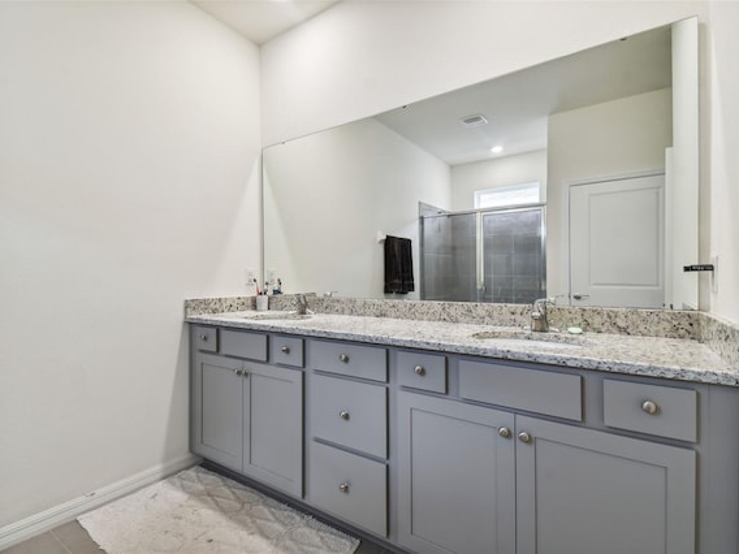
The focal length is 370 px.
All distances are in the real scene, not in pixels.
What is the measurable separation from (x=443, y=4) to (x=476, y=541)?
235 cm

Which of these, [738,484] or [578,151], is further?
[578,151]

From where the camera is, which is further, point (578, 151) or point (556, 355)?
point (578, 151)

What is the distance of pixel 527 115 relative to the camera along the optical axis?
1.71m

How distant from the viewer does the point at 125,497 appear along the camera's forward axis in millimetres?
1905

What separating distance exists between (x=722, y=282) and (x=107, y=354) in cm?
257

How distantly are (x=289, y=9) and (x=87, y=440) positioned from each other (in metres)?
2.68

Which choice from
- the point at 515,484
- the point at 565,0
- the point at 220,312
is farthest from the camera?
the point at 220,312

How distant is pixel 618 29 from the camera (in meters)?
1.45

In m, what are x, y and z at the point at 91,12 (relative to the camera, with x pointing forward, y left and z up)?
(1.84, 1.37, 1.30)

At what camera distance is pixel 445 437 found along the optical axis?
128cm

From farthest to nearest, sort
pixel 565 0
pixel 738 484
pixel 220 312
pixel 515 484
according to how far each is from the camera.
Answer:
1. pixel 220 312
2. pixel 565 0
3. pixel 515 484
4. pixel 738 484

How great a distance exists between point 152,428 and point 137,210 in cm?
121

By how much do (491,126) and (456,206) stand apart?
1.34ft

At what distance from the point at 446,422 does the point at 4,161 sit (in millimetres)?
2083

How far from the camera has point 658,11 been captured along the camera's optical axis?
1382 millimetres

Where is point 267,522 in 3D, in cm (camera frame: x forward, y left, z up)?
(170, 46, -112)

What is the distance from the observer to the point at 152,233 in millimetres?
2085

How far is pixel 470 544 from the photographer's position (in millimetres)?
1225

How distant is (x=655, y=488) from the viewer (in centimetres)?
95

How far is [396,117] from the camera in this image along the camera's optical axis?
208cm

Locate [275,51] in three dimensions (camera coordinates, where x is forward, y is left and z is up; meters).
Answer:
(2.62, 0.66, 1.59)
